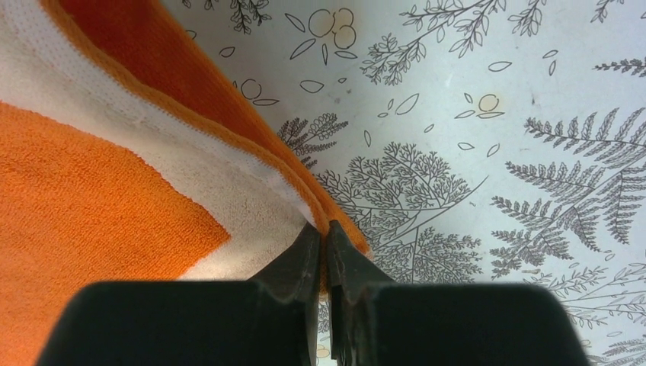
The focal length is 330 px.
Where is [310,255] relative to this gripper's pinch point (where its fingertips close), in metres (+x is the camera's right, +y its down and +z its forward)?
(-0.004, 0.003, -0.050)

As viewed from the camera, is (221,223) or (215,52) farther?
(221,223)

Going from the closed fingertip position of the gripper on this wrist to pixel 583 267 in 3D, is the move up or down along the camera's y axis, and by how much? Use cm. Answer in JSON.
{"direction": "down", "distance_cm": 2.5}

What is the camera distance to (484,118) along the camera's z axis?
0.442ft

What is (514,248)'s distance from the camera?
169 millimetres

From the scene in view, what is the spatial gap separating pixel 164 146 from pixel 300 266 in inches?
3.13

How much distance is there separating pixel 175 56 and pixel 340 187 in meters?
0.09

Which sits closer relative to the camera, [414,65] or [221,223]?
[414,65]

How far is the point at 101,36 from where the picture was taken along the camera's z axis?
0.376 ft

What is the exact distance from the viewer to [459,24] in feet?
0.39

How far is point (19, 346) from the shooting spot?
8.18 inches

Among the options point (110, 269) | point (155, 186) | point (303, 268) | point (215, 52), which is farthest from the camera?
point (110, 269)

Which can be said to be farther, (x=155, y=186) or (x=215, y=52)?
(x=155, y=186)

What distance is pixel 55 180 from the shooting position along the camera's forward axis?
14.6 cm

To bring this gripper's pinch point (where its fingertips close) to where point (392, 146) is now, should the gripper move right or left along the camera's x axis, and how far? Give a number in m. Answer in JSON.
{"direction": "right", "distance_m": 0.030}

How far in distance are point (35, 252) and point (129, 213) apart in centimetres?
6.2

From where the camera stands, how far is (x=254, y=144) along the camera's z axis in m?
0.12

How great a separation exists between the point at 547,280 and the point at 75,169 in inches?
9.51

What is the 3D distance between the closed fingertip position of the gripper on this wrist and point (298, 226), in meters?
0.01

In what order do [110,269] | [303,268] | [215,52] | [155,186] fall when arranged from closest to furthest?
[303,268] → [215,52] → [155,186] → [110,269]

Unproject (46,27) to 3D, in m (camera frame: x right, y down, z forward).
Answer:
(-0.083, -0.047, 0.097)

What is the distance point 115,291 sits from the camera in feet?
0.11

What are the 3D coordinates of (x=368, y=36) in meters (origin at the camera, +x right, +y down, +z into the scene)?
(0.015, -0.055, 0.121)

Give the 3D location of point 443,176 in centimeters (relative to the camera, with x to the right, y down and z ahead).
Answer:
(5.3, -0.5, 14.9)

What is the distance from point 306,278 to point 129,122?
3.58 inches

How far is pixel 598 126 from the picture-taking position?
13.5 centimetres

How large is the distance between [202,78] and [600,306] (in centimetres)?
24.1
